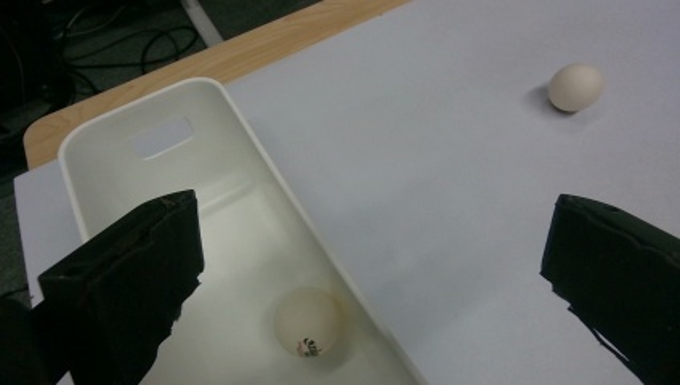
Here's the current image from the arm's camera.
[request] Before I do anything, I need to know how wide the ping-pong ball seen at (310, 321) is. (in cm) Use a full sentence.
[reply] The ping-pong ball seen at (310, 321) has a width of 4.6 centimetres.
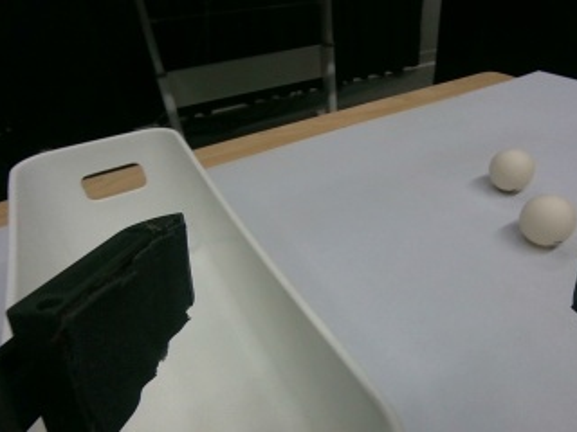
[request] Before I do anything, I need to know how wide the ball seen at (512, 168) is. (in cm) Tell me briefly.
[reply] The ball seen at (512, 168) has a width of 3.9 centimetres.
